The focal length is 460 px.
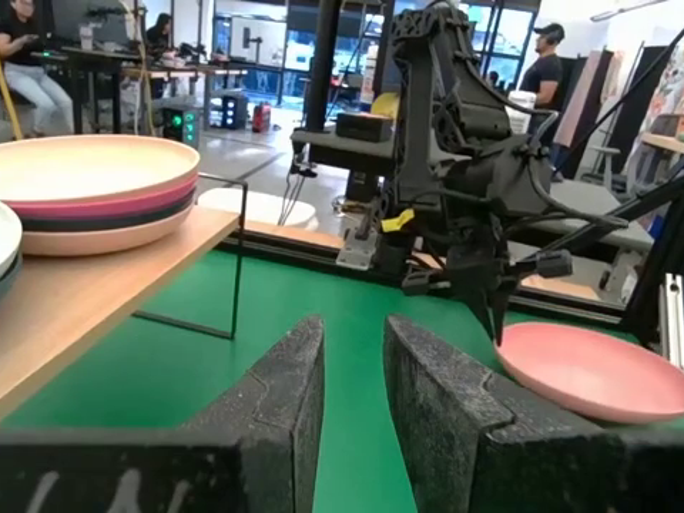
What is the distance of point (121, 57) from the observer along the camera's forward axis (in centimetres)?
362.8

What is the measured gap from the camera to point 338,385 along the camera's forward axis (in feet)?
1.571

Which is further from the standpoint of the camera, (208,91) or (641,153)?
(208,91)

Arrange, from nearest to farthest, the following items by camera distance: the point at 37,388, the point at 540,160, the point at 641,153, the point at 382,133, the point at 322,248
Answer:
the point at 37,388, the point at 540,160, the point at 322,248, the point at 382,133, the point at 641,153

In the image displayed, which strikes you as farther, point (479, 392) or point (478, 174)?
point (478, 174)

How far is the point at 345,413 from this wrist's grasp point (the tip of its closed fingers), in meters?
0.357

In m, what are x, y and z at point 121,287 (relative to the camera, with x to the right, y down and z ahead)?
(-0.148, 0.020, 0.299)

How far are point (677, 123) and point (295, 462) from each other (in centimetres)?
402.9

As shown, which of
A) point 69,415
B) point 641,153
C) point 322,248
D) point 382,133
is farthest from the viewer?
point 641,153

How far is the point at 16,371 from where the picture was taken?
0.691 ft

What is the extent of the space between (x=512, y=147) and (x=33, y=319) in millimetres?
422

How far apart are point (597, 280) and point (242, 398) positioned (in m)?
1.002

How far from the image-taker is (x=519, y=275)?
515 millimetres

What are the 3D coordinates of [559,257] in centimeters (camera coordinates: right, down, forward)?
(22.5, 0.1, 49.4)

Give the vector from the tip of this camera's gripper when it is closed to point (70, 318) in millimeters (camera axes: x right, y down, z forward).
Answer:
(-161, 16, 148)

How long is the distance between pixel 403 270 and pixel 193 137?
4438mm

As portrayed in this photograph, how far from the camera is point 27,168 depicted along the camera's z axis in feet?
1.283

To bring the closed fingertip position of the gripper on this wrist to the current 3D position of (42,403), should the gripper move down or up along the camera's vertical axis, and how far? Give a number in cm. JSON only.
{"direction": "down", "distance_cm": 11.1}

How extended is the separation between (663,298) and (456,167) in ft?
1.275

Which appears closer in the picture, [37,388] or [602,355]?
[37,388]

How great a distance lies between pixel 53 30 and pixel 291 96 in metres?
2.283

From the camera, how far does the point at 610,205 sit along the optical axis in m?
1.207

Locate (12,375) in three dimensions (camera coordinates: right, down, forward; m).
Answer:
(-0.158, 0.057, 0.208)

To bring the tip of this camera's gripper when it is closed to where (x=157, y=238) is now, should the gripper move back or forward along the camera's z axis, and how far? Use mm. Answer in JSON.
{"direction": "forward", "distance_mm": 249}

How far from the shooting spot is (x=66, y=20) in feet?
11.591

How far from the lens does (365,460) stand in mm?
393

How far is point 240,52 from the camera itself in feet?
15.999
